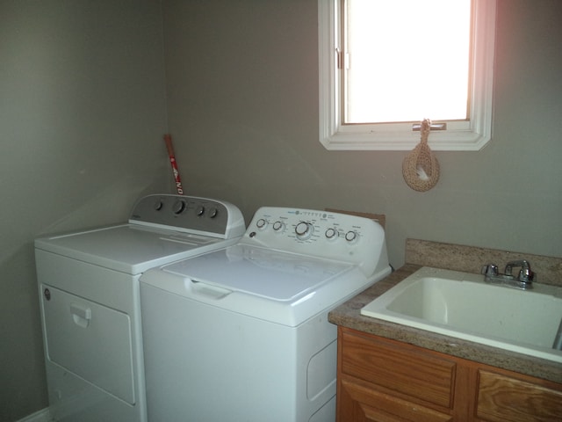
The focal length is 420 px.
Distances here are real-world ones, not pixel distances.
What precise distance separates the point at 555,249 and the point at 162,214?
163cm

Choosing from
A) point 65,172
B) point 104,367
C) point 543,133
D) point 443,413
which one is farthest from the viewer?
point 65,172

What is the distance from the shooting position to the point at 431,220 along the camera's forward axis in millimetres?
1590

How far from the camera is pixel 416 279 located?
1.45 m

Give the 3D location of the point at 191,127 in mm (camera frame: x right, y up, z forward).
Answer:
(-490, 456, 2318)

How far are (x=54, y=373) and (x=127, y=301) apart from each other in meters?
0.74

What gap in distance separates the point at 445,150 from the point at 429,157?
0.23 ft

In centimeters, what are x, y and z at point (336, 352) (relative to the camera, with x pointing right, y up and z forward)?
(17, -43, 128)

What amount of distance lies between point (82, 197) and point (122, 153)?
0.31m

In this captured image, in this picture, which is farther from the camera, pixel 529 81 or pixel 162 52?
pixel 162 52

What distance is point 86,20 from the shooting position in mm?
1998

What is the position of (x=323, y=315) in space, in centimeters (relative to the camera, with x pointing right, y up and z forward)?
(12, -30, 121)

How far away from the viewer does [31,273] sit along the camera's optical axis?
6.21ft

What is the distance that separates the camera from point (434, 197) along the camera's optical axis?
5.17 ft

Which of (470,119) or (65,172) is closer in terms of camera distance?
(470,119)

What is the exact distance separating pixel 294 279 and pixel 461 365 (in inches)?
20.6

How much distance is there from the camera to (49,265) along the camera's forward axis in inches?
69.0

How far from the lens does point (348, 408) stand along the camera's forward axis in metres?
1.21

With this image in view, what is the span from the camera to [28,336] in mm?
1910

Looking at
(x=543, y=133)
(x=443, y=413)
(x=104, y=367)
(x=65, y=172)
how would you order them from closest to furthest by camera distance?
(x=443, y=413) < (x=543, y=133) < (x=104, y=367) < (x=65, y=172)

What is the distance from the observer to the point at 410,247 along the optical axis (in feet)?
5.37

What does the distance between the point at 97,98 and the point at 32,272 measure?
0.87 meters

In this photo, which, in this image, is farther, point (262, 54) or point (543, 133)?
point (262, 54)
